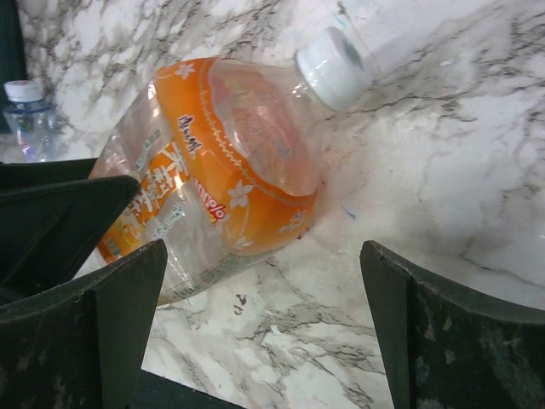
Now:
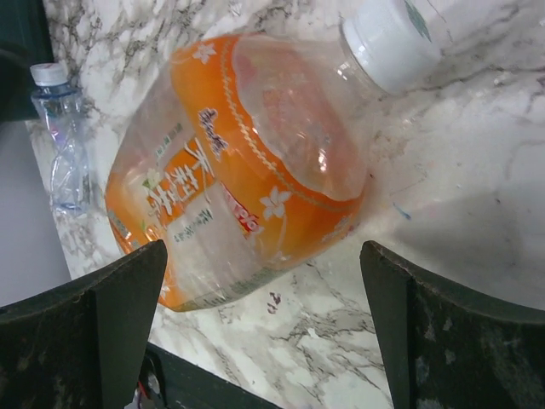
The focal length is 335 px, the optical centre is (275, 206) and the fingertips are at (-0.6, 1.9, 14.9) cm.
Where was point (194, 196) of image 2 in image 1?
[169, 193]
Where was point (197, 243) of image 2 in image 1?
[171, 236]
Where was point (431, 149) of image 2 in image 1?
[369, 159]
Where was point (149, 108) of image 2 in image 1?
[132, 116]
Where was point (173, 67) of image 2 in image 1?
[157, 82]
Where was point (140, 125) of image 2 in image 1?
[122, 131]
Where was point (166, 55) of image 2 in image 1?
[144, 78]
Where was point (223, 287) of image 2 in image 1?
[192, 277]
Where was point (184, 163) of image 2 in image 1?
[161, 164]
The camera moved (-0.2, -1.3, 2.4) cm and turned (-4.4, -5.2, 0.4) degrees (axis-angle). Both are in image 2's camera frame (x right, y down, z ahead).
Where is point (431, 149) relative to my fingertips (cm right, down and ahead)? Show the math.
Match in image 1: (369, 159)
Lens distortion: small
With the camera's turn undone = (369, 159) rotated by (4.4, 5.2, -0.4) degrees = (404, 130)
Shift in x = 404 - 431 = -27 px
Pixels from centre = 404 - 275 = 129 px
Depth = (focal length × move right - pixels from centre × move ahead) / shift = (335 × (-0.2) - 129 × 2.4) / (-27) = (-67 - 309.6) / (-27) = -376.6 / (-27) = 13.9 cm
Right of the camera = (x - centre x) × depth / focal length = (431 - 275) × 13.9 / 335 = 6.5 cm
Down from the camera = (y - centre y) × depth / focal length = (149 - 206) × 13.9 / 335 = -2.4 cm
Offset = (right, down, depth) - fingertips = (6.5, -2.4, 13.9) - (-0.6, 1.9, 14.9) = (7.1, -4.3, -1.0) cm
Between the fingers? no
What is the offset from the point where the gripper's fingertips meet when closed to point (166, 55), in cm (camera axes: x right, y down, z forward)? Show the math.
Match in image 1: (144, 78)
Lens distortion: small
With the camera's turn undone = (144, 78) rotated by (4.4, 5.2, -0.4) degrees = (173, 53)
Shift in x = 173 - 166 = 7 px, too small to triangulate
Depth by eye ≈ 25.3 cm
Right of the camera = (x - centre x) × depth / focal length = (166 - 275) × 25.3 / 335 = -8.2 cm
Down from the camera = (y - centre y) × depth / focal length = (55 - 206) × 25.3 / 335 = -11.4 cm
Offset = (right, down, depth) - fingertips = (-8.2, -11.4, 25.3) - (-0.6, 1.9, 14.9) = (-7.6, -13.3, 10.4) cm
Between the fingers? no
